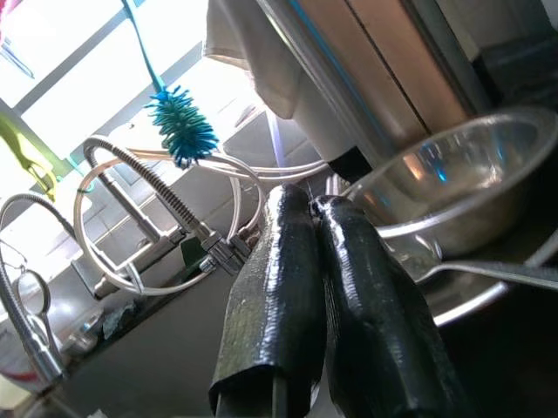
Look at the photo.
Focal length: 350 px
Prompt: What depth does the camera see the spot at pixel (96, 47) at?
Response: 20.5 in

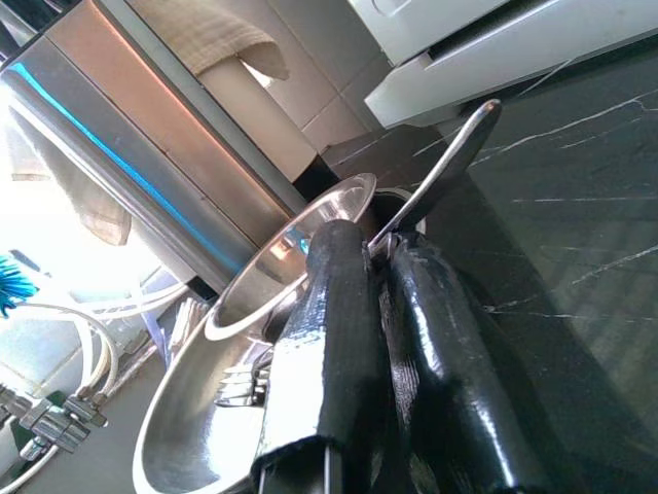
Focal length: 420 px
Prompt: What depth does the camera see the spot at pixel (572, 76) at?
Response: 10.2 in

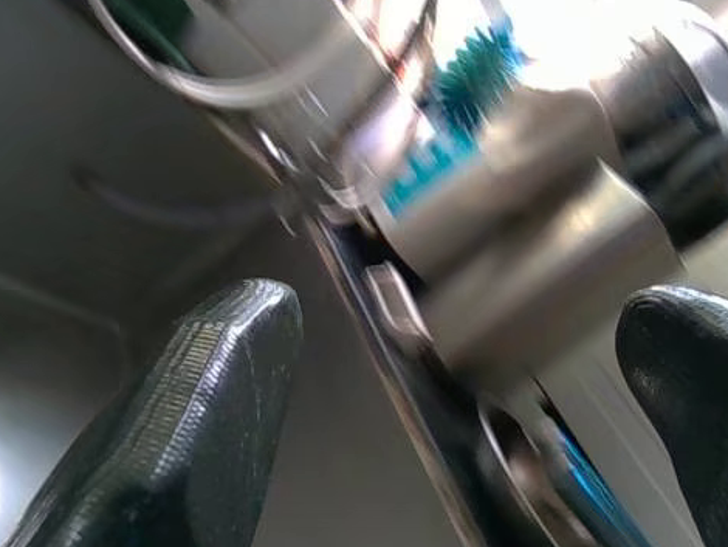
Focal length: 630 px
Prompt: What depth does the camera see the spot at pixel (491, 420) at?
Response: 18.9 in

